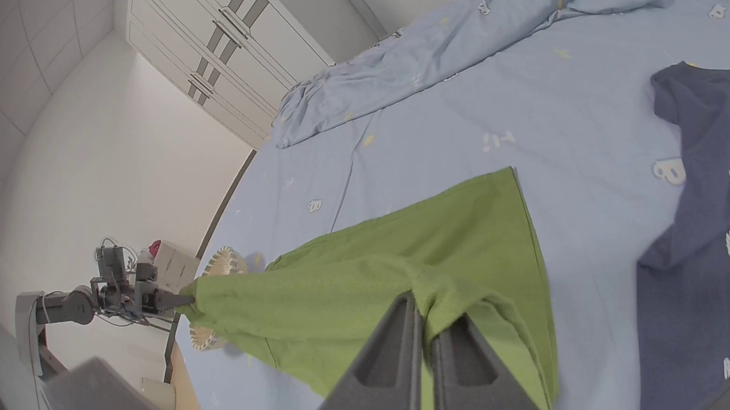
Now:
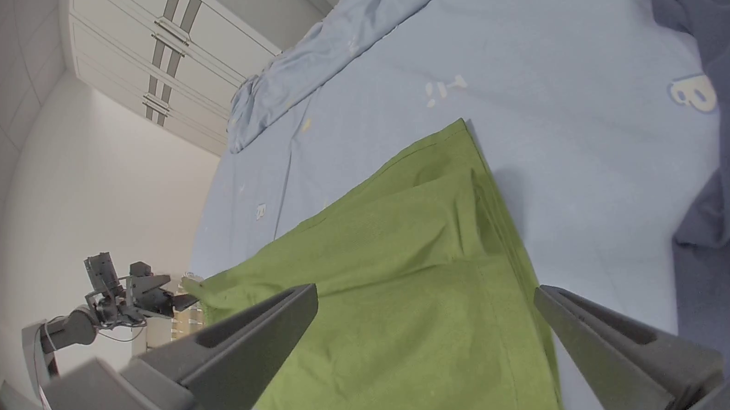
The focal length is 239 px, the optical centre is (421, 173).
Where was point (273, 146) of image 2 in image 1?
[329, 151]
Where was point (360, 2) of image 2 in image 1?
[427, 43]
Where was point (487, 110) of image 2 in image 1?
[527, 163]
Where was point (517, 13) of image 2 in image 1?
[558, 89]
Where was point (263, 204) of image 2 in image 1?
[318, 200]
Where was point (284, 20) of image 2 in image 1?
[340, 33]
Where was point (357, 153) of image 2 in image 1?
[422, 175]
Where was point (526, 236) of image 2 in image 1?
[544, 249]
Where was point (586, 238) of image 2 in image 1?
[581, 254]
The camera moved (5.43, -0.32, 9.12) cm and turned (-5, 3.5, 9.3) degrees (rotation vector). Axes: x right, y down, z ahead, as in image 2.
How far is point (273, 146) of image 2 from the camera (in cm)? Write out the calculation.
Same point in image 1: (329, 151)
Lens distortion: too large to triangulate
Estimated depth ≈ 50.9 cm
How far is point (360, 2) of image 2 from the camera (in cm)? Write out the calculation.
Same point in image 1: (427, 43)
Lens distortion: too large to triangulate
Estimated depth ≈ 43.3 cm
